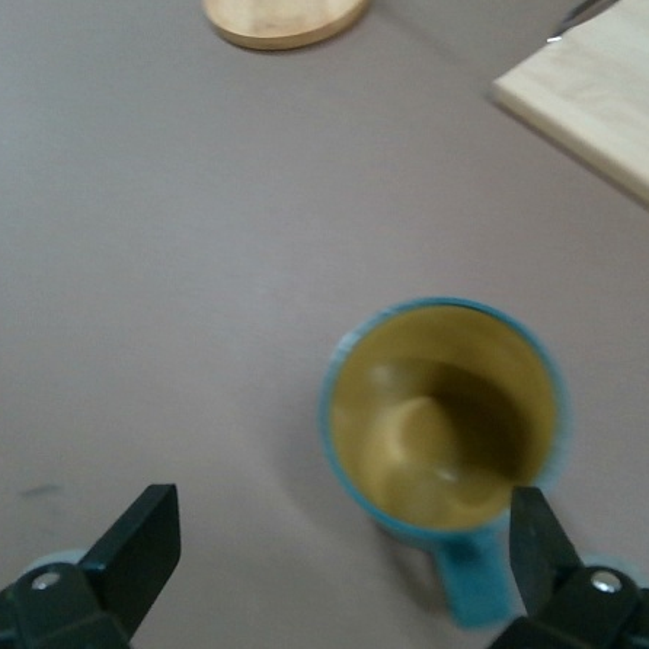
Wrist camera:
Query: move needed by the fingertips to reach the handle at (470,562), gripper frame
Result: right: 44 mm, then down: 37 mm, then forward: 41 mm
Query: Along the direction of approach, how far does the cup lie ahead of the tips?
Result: 117 mm
Query: I need to center on the cup. Shift left or right?
Result: right
